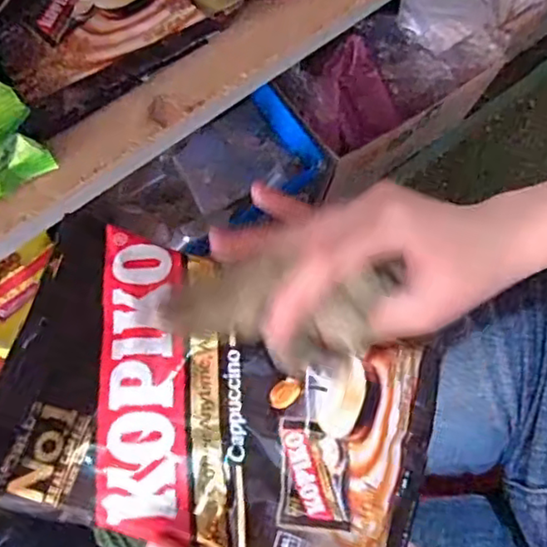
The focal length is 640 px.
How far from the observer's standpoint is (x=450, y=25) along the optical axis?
771mm

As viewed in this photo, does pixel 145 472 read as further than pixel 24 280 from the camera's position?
No

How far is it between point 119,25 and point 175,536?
0.291 metres

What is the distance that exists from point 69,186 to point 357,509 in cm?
25.8

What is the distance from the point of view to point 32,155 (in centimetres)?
38.3

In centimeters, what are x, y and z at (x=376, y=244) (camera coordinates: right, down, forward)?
(4.5, -1.3, 28.5)

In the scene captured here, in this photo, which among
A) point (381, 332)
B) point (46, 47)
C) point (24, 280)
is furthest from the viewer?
point (24, 280)

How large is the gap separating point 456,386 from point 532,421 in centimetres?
4.5

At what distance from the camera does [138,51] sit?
0.392m

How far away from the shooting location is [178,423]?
11.32 inches

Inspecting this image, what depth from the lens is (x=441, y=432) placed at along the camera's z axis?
0.404 metres

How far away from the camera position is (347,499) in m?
0.292

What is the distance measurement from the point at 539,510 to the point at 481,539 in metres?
0.046

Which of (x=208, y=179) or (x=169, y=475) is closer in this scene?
(x=169, y=475)

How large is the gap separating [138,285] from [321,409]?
104mm

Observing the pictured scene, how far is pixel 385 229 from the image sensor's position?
28.6cm

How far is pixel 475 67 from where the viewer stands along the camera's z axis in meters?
0.775

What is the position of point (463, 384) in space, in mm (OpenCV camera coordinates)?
(110, 64, 380)

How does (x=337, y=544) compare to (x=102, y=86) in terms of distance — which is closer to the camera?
(x=337, y=544)

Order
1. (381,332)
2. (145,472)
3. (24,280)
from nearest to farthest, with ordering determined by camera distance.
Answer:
(145,472) → (381,332) → (24,280)

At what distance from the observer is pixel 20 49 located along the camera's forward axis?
1.222ft

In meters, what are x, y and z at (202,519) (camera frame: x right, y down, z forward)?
(-0.030, 0.104, 0.277)

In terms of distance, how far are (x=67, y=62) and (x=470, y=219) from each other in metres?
0.251
